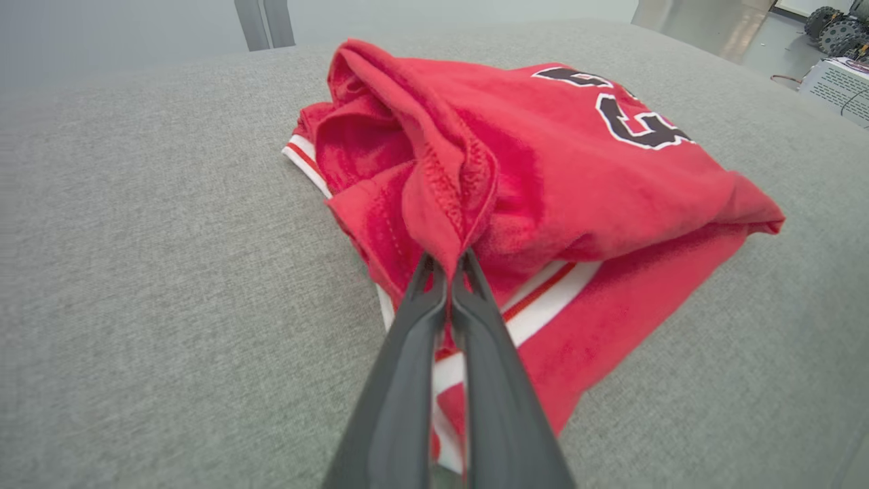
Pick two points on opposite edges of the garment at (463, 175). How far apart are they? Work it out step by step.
Actual span ≈ 17.9 cm
Endpoints: (328, 76), (661, 322)
Apparent span = √((661 - 328)² + (322 - 76)²) = 414 px
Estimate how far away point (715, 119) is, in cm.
27.3
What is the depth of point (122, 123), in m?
0.193
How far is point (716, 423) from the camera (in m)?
0.123
